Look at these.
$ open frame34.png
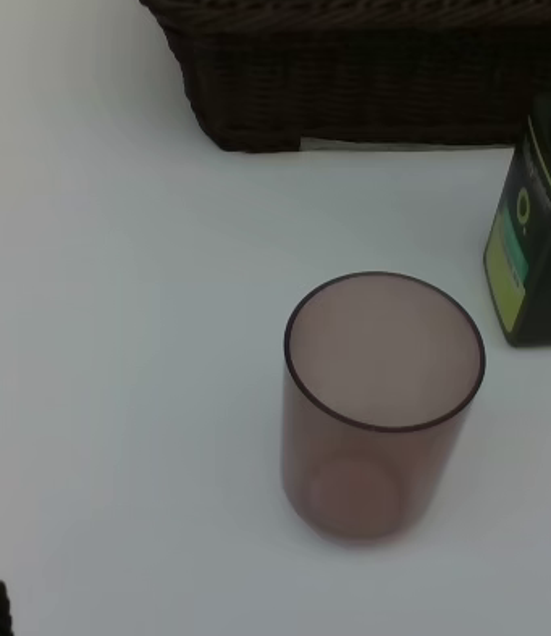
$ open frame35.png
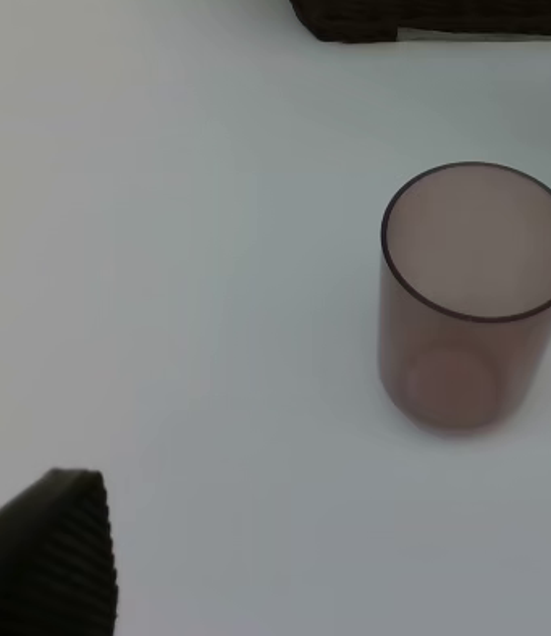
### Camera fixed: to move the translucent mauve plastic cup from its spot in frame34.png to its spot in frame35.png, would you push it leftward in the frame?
no

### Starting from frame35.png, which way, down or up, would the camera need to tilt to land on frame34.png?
up

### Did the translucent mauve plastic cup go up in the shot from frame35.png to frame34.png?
no

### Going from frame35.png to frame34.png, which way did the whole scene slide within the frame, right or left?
left

